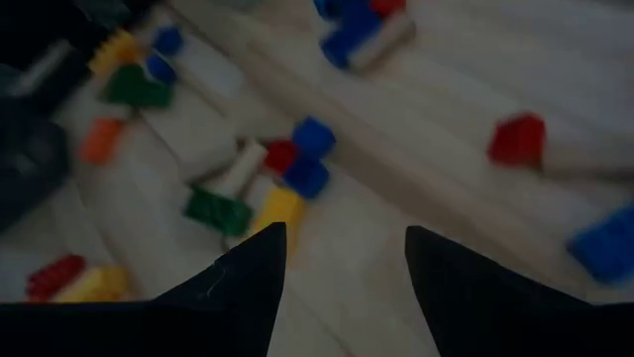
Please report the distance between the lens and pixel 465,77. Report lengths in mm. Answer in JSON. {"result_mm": 305}
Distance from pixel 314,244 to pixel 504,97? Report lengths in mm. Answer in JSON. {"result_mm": 215}
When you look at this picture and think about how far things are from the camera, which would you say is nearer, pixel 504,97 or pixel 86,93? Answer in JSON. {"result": "pixel 504,97"}
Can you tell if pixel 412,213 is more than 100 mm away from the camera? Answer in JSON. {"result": true}
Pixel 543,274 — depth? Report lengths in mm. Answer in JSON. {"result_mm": 228}
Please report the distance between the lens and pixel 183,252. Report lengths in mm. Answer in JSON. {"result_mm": 344}
